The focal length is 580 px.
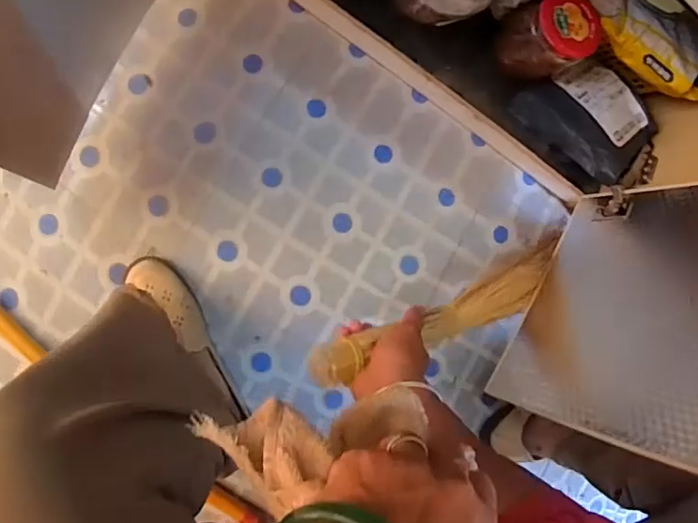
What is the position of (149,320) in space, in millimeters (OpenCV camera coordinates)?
(-183, 58, 505)

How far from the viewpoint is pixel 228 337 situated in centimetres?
67.0

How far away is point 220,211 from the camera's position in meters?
0.664

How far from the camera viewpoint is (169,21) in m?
0.629

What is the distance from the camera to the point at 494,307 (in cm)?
67.0

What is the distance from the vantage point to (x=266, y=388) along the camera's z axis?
690 millimetres

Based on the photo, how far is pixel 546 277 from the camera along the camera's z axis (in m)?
0.715

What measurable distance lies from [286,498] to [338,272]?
475mm

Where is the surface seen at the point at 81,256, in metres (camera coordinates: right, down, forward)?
(-0.314, 0.004, 0.623)

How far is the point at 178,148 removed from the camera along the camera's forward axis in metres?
0.643

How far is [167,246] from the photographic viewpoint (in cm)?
64.5

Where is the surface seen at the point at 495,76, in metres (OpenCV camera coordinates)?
(0.181, -0.229, 0.675)

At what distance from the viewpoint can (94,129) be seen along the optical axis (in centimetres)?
61.2
